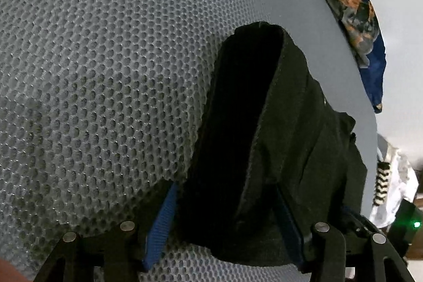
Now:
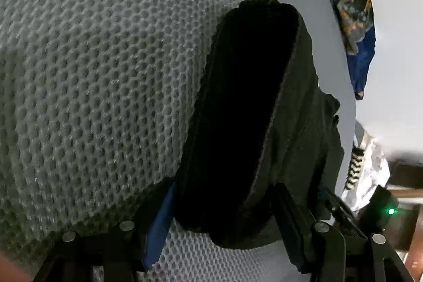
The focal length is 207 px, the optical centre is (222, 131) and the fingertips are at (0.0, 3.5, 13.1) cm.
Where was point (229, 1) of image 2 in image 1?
[229, 28]
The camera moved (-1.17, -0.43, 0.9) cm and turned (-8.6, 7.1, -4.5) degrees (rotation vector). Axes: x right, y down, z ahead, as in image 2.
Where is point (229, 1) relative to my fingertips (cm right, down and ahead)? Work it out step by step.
Match in image 1: (229, 28)
Lens distortion: noticeable, but triangulation still works here
Without the rotation = (229, 28) rotated by (8.6, -7.1, 4.5) degrees = (213, -14)
Parallax in x = 213 − 229 = -16 px
Pixels from centre = 213 − 222 = -9 px
Depth = (focal length × move right − pixels from centre × move ahead) ÷ parallax = (207 × (-1.17) − (-9) × 0.9) ÷ (-16) = (-242.19 − (-8.1)) ÷ (-16) = -234.09 ÷ (-16) = 14.6 cm
Right of the camera ≈ 0.6 cm
Down from the camera ≈ -10.7 cm
From the fingertips = (right, down, depth) − fingertips = (0.6, -10.7, 14.6) − (0.0, 3.5, 13.1) = (0.6, -14.2, 1.5) cm
If I closed now, would that point be between the fingertips? no
